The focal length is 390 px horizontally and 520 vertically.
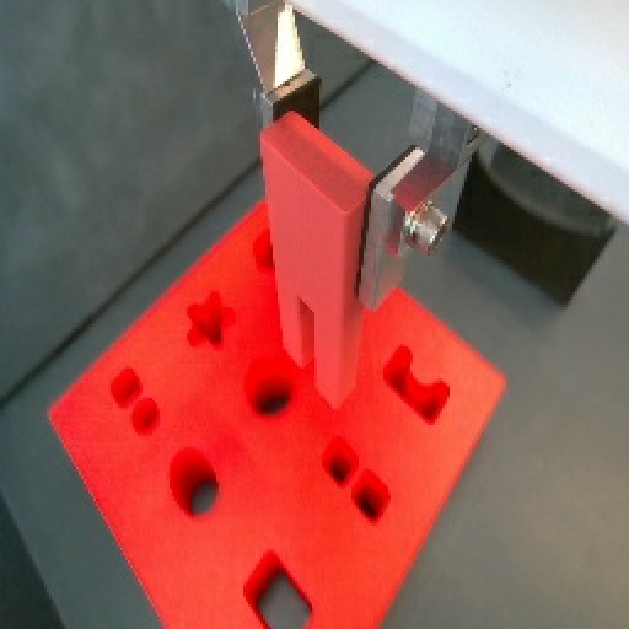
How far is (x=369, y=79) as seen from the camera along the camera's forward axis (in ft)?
1.71

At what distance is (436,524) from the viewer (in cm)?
27.4

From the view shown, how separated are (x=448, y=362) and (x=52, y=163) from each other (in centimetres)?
35.7

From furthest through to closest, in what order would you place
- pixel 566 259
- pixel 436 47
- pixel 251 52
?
pixel 566 259 > pixel 251 52 > pixel 436 47

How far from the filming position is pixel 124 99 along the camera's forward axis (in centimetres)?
36.8

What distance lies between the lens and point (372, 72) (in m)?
0.53

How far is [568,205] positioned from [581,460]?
202mm

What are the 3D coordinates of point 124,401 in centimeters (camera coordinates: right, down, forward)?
(-13.5, 4.7, 28.4)

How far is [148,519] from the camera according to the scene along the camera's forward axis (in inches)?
9.23

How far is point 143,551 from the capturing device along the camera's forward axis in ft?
0.74

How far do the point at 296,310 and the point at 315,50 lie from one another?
0.40 meters

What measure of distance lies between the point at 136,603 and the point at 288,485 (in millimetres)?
125

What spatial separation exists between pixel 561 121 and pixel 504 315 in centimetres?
31.9

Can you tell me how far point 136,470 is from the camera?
0.815 feet

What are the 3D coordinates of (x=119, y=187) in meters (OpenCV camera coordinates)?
(-0.181, -0.094, 0.369)

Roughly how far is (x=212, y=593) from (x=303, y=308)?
0.14 metres

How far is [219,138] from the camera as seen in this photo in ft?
1.38

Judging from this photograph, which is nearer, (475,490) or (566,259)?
(475,490)

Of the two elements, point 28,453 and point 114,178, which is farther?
point 114,178

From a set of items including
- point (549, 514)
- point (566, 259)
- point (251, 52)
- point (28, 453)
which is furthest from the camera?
point (566, 259)

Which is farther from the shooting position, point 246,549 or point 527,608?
point 527,608

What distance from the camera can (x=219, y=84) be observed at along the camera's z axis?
418 mm

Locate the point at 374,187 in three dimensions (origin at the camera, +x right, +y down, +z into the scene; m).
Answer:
(0.019, -0.028, 0.110)
